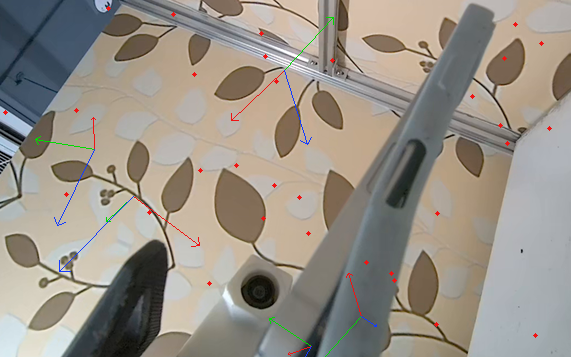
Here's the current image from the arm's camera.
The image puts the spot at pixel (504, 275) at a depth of 0.525m.
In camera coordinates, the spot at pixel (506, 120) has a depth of 0.696m.
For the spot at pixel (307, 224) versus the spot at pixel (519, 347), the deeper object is the spot at pixel (307, 224).
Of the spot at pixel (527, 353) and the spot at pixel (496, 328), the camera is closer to the spot at pixel (527, 353).
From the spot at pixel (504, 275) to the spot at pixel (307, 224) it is 0.359m.
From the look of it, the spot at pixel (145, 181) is 0.794m from the camera.
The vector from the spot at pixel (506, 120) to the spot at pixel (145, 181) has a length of 0.743m.
